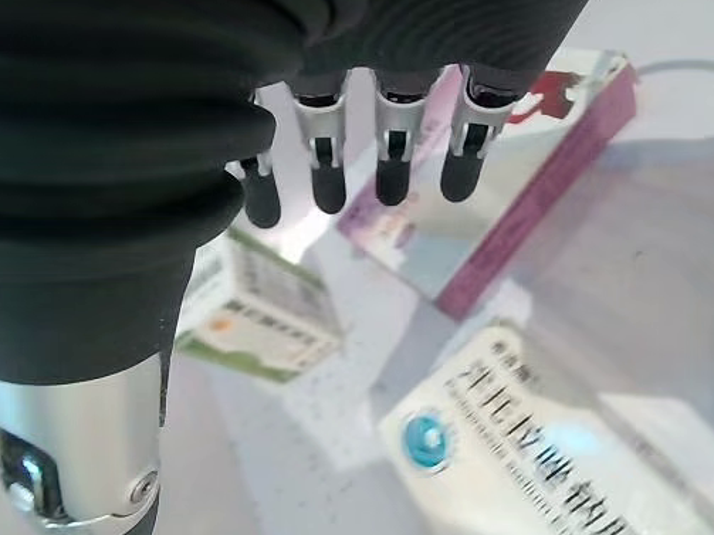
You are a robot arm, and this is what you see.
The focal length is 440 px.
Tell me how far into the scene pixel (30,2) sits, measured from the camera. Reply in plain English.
Roughly 41 mm from the viewpoint.
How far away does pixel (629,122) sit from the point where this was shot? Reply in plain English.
I'd estimate 188 mm.
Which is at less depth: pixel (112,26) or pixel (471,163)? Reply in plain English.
The closer one is pixel (112,26).
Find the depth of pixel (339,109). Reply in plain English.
Roughly 113 mm.
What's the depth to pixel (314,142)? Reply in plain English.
The camera is 120 mm from pixel (314,142).
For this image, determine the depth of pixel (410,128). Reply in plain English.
Maybe 114 mm.
